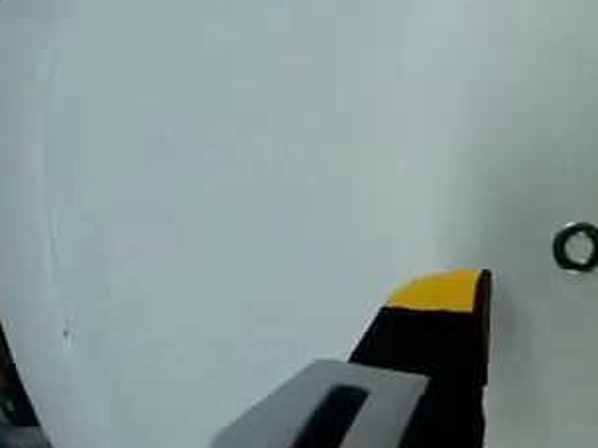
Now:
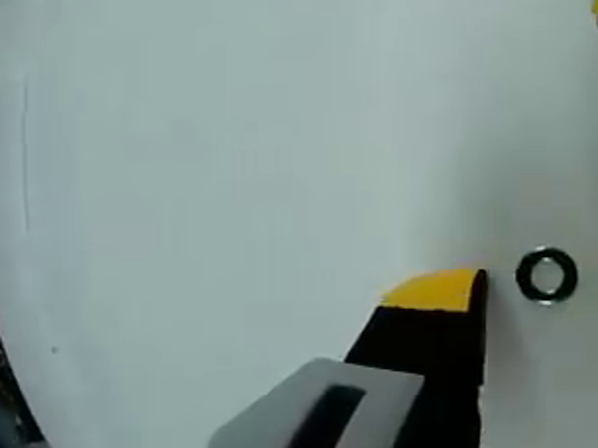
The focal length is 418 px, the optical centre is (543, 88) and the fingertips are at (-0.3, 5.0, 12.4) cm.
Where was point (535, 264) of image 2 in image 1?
[568, 238]
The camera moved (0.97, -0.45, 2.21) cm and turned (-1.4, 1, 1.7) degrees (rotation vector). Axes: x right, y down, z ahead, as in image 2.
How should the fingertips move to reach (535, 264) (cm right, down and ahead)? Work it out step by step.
Match in image 1: (568, 238)
Lens distortion: small
With the camera's turn undone = (568, 238) rotated by (1.4, -1, -1.7) degrees = (565, 226)
Parallax in y = 226 − 264 = -38 px
Pixels from centre = 226 − 88 = 138 px
Depth = (focal length × move down − pixels from centre × move ahead) ÷ parallax = (418 × (-0.45) − 138 × 2.21) ÷ (-38) = (-188.1 − 304.98) ÷ (-38) = -493.08 ÷ (-38) = 13.0 cm
Right of the camera ≈ -0.3 cm
Down from the camera ≈ 5.9 cm
From the fingertips = (right, down, depth) − fingertips = (-0.3, 5.9, 13.0) − (-0.3, 5.0, 12.4) = (0.0, 0.9, 0.6) cm
Would the fingertips close on that exact spot? maybe
